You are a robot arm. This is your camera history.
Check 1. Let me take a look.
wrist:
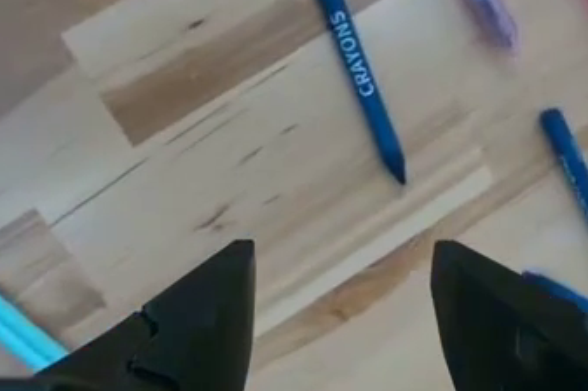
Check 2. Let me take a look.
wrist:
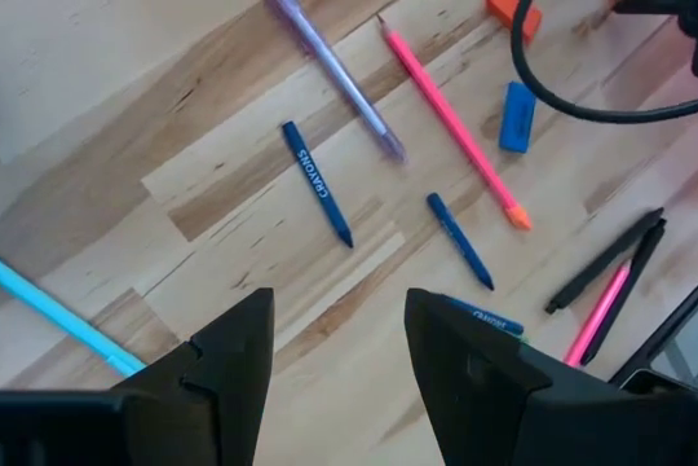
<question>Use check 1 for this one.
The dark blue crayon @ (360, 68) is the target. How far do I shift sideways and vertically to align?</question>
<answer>Right 0.4 in; up 0.8 in</answer>
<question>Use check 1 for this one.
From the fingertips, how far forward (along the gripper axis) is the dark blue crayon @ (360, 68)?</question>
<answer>4.4 in</answer>
